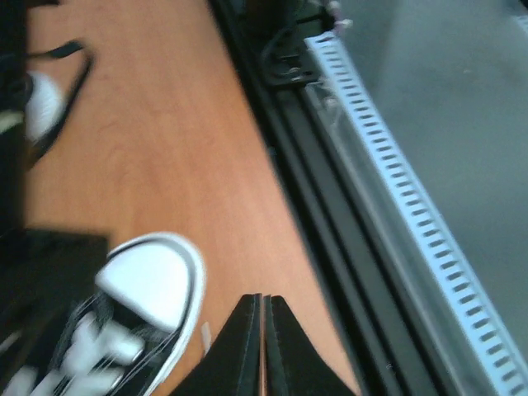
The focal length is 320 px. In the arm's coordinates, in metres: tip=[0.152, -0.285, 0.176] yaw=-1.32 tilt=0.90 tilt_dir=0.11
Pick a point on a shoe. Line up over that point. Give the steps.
Shoe: at (116, 346)
Spot straight below the gripper: (263, 316)
Gap right in the picture ~ -0.067 m
Gap up in the picture ~ -0.007 m
Picture right, in the arm's axes = (cos(yaw), sin(yaw)) = (cos(-1.32), sin(-1.32)) = (0.248, -0.969)
Picture up, in the arm's axes = (-sin(yaw), cos(yaw)) = (0.969, 0.248)
Move = gap right * picture right + gap up * picture up = -0.067 * (0.248, -0.969) + (-0.007) * (0.969, 0.248) = (-0.023, 0.063) m
Target = tip + move = (0.152, -0.285) + (-0.023, 0.063) = (0.129, -0.222) m
Distance to move = sqrt((-0.023)**2 + 0.063**2) = 0.067 m
Lined up already (within 0.02 m)? 0.067 >= 0.02, so no
